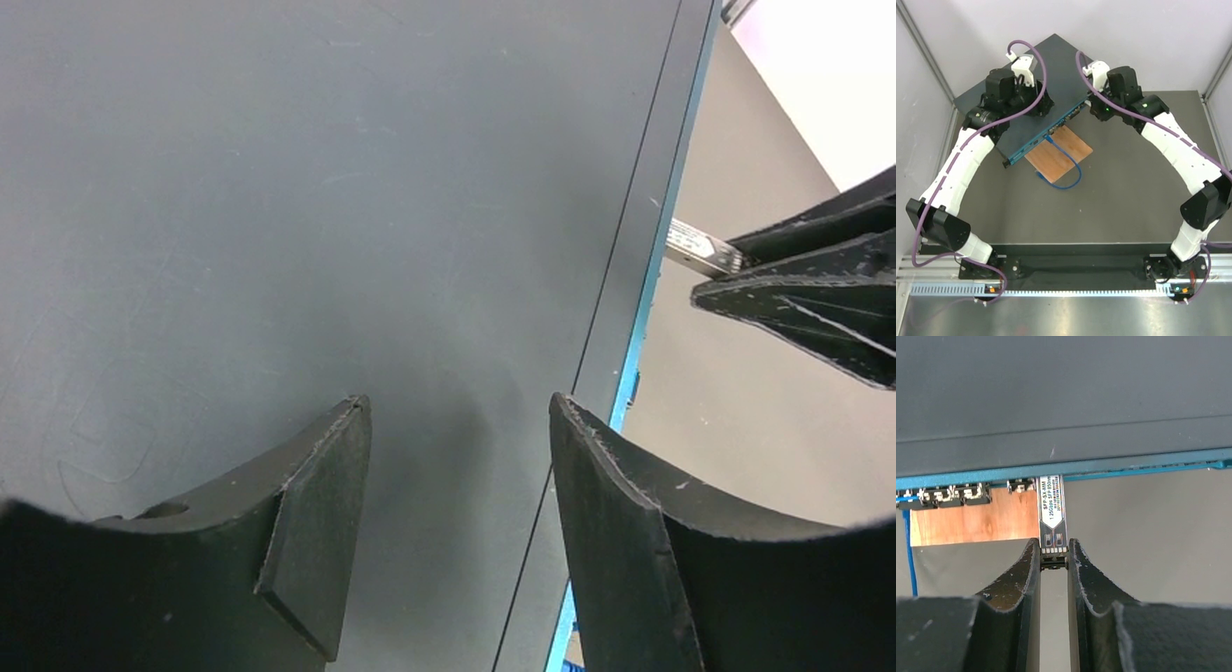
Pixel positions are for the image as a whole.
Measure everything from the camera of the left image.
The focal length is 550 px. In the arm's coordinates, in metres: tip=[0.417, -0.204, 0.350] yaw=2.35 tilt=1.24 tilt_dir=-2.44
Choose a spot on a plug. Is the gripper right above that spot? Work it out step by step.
Plug: at (699, 252)
Going straight down, the gripper lands at: (444, 424)
Offset right in the picture ≈ 0.103 m
Offset up in the picture ≈ 0.074 m
Picture right, in the arm's axes = (cos(yaw), sin(yaw)) = (cos(2.35), sin(2.35)) = (-0.703, 0.711)
Picture up, in the arm's axes = (-sin(yaw), cos(yaw)) = (-0.711, -0.703)
Move = offset right × picture right + offset up × picture up = 0.103 × (-0.703, 0.711) + 0.074 × (-0.711, -0.703) = (-0.125, 0.021) m
Target = tip + move = (0.417, -0.204) + (-0.125, 0.021) = (0.292, -0.183) m
Distance to move = √((-0.125)² + 0.021²) = 0.127 m
Lined up (within 0.02 m)? 0.127 ≥ 0.02, so no
